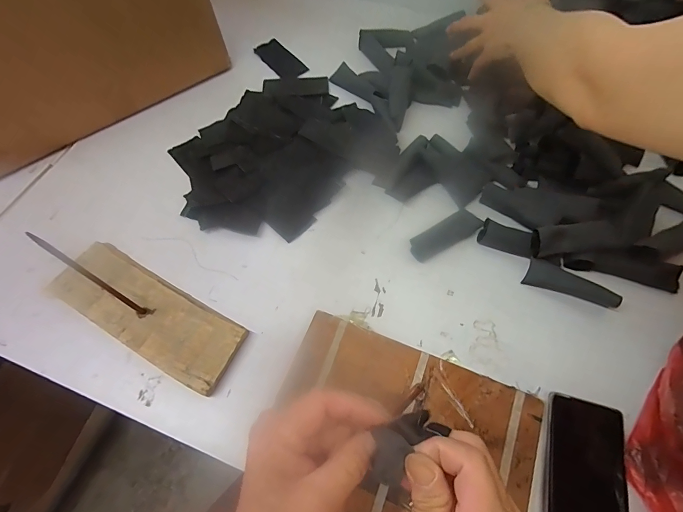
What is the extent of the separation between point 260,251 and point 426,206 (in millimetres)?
245

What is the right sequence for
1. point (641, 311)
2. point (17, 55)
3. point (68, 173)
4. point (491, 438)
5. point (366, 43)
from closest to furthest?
point (491, 438) → point (641, 311) → point (17, 55) → point (68, 173) → point (366, 43)

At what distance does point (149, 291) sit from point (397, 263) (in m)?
0.322

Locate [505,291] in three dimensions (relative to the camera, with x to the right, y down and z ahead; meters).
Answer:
(0.211, 0.045, 0.467)

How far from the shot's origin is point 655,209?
0.499 metres

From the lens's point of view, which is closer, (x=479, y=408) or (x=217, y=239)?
(x=479, y=408)

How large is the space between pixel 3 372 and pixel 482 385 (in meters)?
0.892

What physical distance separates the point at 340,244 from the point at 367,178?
11.5cm

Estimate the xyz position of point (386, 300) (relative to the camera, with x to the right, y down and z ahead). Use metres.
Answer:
(0.058, 0.057, 0.466)

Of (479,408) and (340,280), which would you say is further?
(340,280)

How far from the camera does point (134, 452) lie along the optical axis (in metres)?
1.075

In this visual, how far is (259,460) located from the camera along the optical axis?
0.636 feet

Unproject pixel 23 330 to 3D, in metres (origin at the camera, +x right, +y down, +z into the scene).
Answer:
(-0.413, 0.097, 0.469)

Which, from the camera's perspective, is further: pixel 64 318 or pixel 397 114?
pixel 397 114

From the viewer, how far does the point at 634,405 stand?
15.73 inches

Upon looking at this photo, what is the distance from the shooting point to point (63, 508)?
3.269 feet

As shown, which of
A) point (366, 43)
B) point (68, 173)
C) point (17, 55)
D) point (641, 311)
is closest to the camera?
point (641, 311)

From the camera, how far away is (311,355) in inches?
16.67

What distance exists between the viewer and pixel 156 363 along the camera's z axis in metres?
0.417

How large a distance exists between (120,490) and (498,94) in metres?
1.374

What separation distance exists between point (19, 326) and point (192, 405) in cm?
26.9

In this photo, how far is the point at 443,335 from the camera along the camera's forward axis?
0.443 metres

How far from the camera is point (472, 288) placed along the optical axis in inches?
18.39
